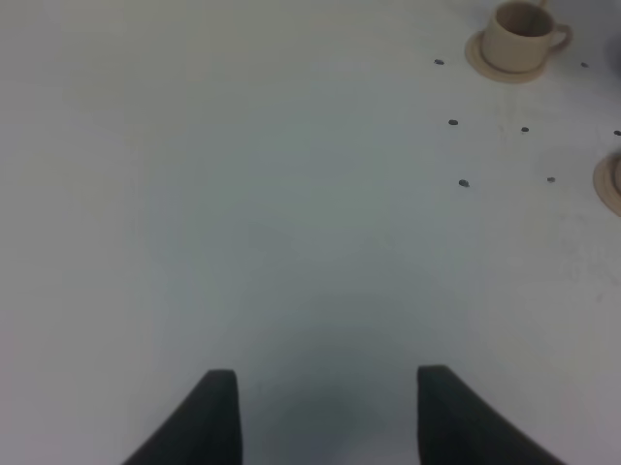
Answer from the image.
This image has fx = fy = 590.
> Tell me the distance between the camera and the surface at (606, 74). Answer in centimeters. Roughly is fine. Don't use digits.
Forty-eight centimetres
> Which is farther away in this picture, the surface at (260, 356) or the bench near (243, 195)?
The bench near (243, 195)
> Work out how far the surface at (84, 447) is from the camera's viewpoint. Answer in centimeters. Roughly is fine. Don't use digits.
Thirty-one centimetres
